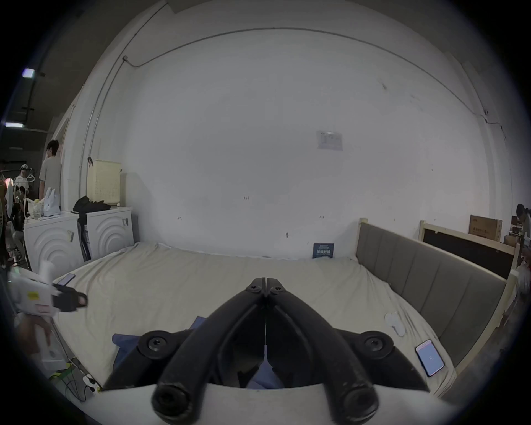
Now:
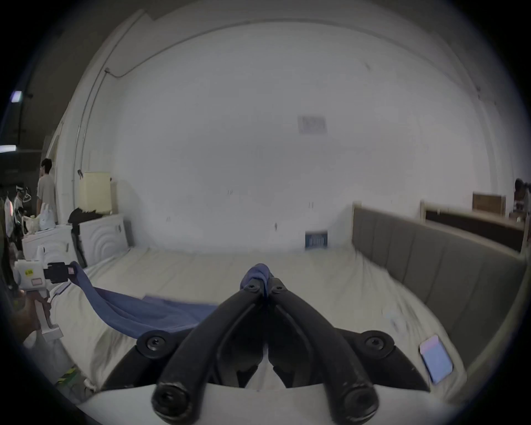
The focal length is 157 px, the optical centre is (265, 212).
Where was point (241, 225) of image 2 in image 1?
[253, 230]
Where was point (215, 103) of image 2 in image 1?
[237, 108]
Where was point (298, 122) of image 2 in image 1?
[316, 138]
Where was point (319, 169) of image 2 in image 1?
[332, 184]
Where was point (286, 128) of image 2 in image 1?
[304, 142]
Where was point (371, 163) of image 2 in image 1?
[379, 183]
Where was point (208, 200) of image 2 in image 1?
[223, 203]
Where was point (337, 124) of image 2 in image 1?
[352, 142]
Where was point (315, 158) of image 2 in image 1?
[329, 173]
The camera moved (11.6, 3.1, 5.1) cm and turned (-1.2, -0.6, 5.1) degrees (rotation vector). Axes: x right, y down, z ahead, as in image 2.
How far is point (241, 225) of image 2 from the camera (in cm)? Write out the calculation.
Match in image 1: (253, 230)
Lens distortion: small
With the camera's turn undone = (253, 230) rotated by (1.2, 0.6, -5.1) degrees = (256, 228)
Parallax in x = 256 - 241 = 15 px
Pixels from centre = 256 - 265 = -9 px
Depth = (focal length * move right - pixels from centre * move ahead) / parallax = (157 * 11.6 - (-9) * 5.1) / 15 = (1821.2 - (-45.9)) / 15 = 1867.1 / 15 = 124.5 cm
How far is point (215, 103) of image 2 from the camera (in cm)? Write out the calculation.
Match in image 1: (237, 108)
Lens distortion: too large to triangulate
Estimated depth ≈ 111.9 cm
